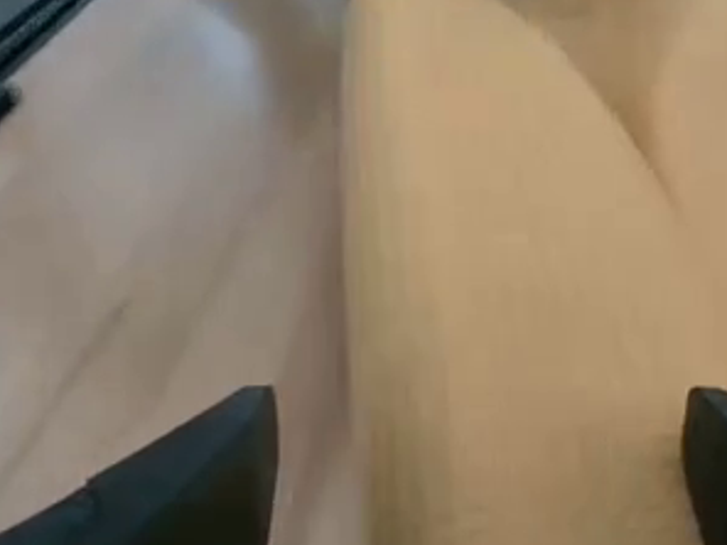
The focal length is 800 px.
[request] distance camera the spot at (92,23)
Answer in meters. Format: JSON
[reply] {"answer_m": 0.339}
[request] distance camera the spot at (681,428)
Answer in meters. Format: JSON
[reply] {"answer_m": 0.112}
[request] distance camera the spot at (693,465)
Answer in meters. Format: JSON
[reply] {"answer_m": 0.100}
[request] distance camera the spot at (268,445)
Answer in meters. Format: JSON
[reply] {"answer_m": 0.100}
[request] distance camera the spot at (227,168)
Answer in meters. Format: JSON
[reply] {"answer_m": 0.245}
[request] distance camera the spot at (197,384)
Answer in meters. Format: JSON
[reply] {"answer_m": 0.184}
